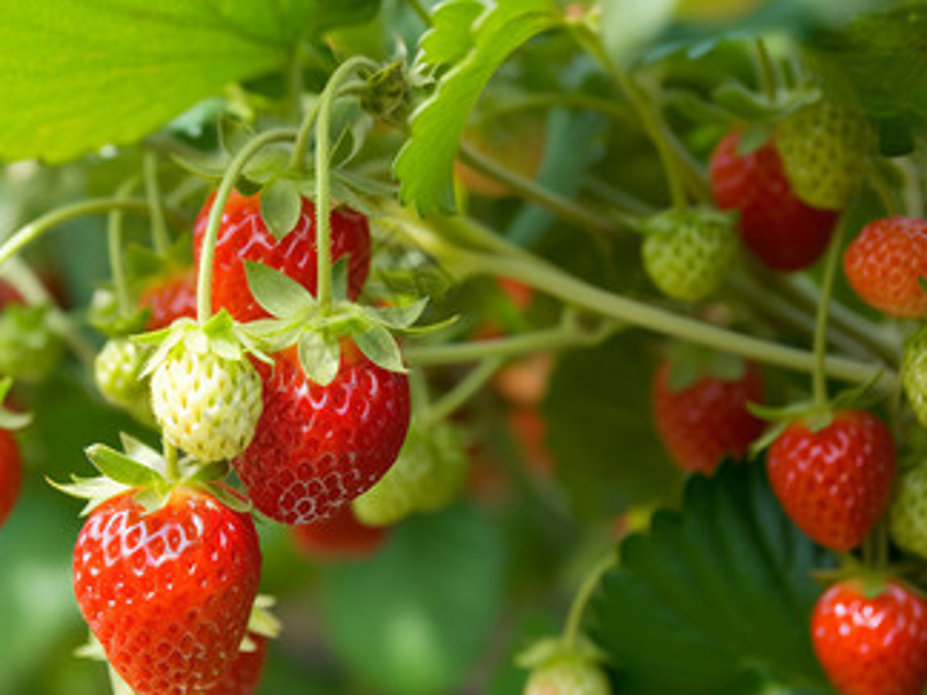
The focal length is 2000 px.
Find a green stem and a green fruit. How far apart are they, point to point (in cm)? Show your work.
Green stem: pixel (610, 301), depth ≈ 41.4 cm
Green fruit: pixel (207, 401), depth ≈ 33.4 cm
Gap across the image ≈ 8.2 cm
Depth gap = 41.4 - 33.4 = 8.0 cm
Total distance = sqrt(gap across the image^2 + depth gap^2) = sqrt(8.2^2 + 8.0^2) = 11.5 cm
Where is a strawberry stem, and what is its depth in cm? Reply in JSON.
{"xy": [327, 175], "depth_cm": 34.5}
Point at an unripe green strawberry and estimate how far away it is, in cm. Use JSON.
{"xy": [416, 479], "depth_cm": 45.3}
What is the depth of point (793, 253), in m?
0.435
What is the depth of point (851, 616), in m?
0.410
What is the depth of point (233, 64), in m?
0.406
